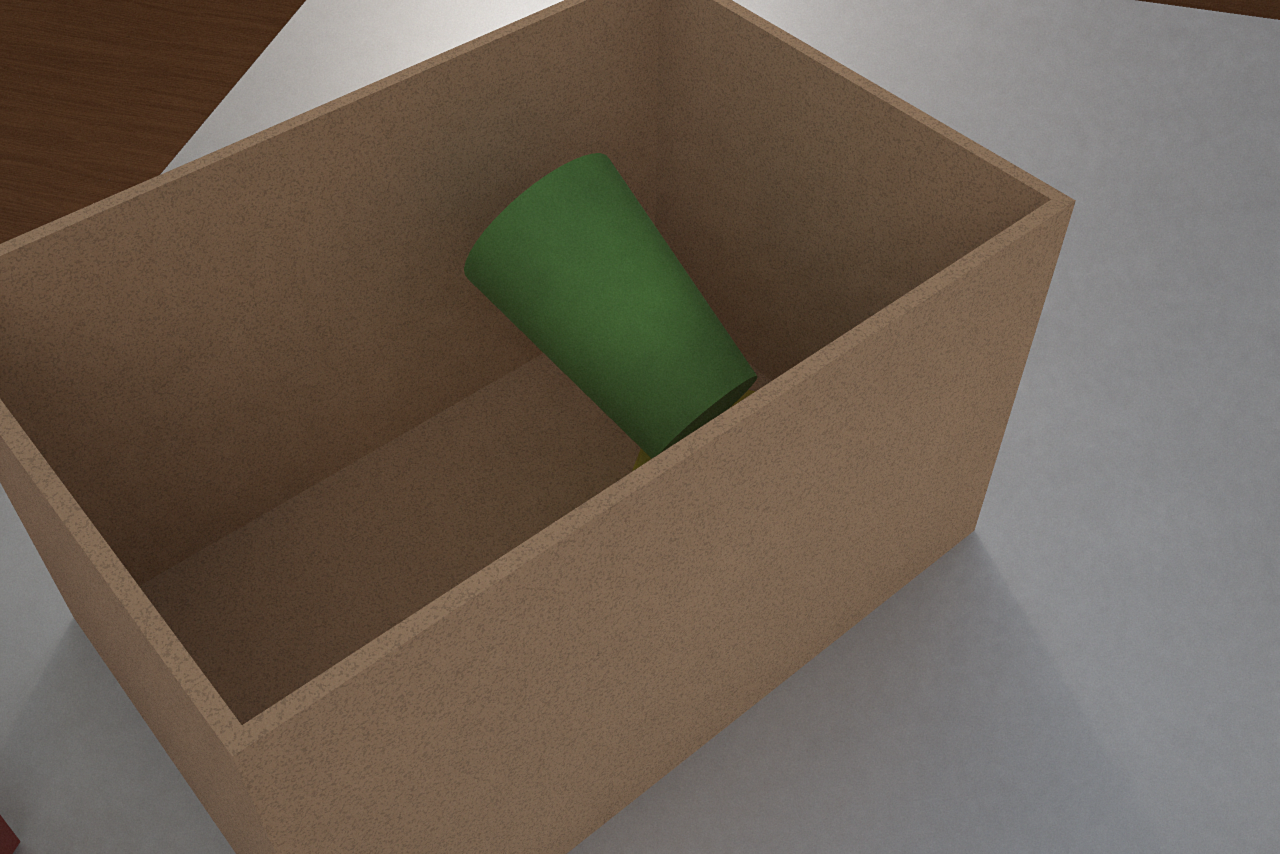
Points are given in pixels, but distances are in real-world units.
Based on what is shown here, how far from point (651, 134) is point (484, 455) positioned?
0.16 metres

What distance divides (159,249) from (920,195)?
260 mm

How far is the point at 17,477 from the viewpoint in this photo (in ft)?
1.26

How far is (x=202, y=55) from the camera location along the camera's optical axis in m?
2.10

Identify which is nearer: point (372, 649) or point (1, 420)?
point (372, 649)

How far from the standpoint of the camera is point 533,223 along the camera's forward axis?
1.522 ft

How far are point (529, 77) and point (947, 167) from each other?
0.16 m

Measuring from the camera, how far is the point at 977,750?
48.3cm

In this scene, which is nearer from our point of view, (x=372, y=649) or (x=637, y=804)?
(x=372, y=649)

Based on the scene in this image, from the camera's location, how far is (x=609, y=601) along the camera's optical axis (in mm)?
369

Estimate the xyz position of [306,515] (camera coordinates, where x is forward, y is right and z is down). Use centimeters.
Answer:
(55.0, -13.7, 3.6)

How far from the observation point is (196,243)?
1.476ft

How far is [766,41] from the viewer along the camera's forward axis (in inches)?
19.43

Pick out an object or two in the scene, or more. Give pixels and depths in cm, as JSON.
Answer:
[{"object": "cup", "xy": [610, 303], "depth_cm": 46.2}]

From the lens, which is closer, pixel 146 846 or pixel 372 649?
pixel 372 649

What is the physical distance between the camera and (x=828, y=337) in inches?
21.81

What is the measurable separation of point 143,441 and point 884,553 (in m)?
0.27

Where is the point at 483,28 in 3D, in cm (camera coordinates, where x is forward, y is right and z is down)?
(80.7, -9.4, -24.0)
